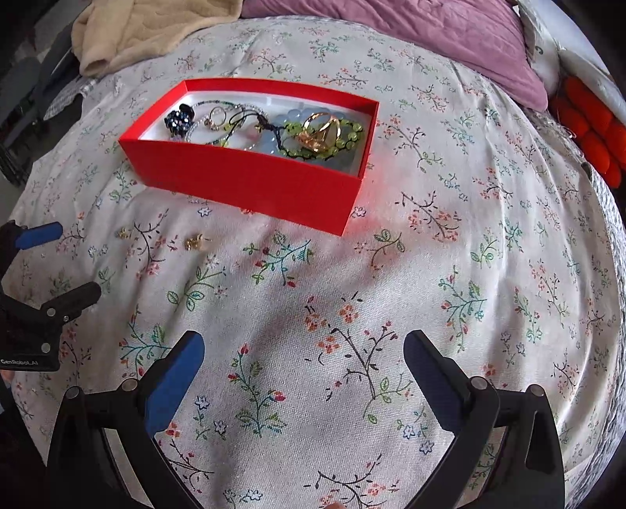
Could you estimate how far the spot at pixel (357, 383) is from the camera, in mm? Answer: 120 mm
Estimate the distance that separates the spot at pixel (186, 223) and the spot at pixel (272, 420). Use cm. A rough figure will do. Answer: 14 cm
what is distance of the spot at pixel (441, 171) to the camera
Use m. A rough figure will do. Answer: 0.19 m
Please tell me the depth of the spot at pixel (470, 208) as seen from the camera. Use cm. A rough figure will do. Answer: 17 cm
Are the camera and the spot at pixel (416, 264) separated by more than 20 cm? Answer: no
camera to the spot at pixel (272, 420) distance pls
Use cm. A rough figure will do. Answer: 11 cm
